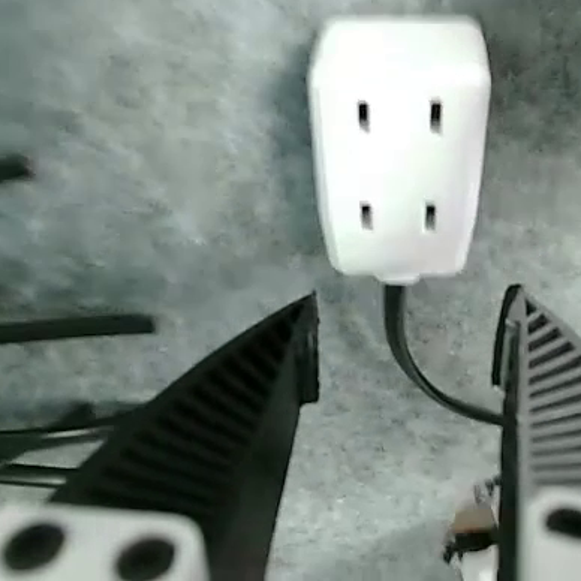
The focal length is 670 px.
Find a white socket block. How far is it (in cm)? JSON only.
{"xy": [400, 148], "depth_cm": 11.8}
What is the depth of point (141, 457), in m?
0.09
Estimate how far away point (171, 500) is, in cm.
8.3
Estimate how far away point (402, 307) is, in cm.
17.3
